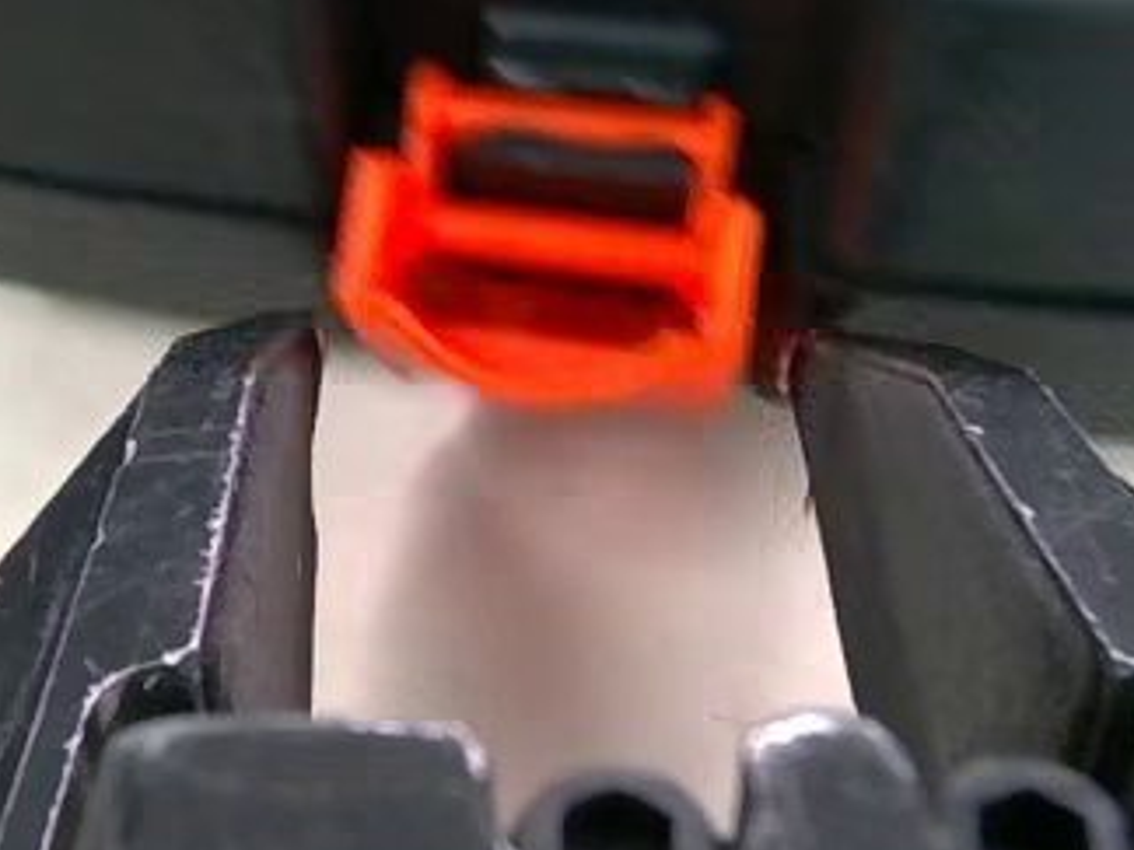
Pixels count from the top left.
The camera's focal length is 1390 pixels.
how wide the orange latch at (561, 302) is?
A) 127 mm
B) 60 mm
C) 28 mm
C) 28 mm
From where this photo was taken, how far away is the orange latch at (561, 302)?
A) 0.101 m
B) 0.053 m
A) 0.101 m
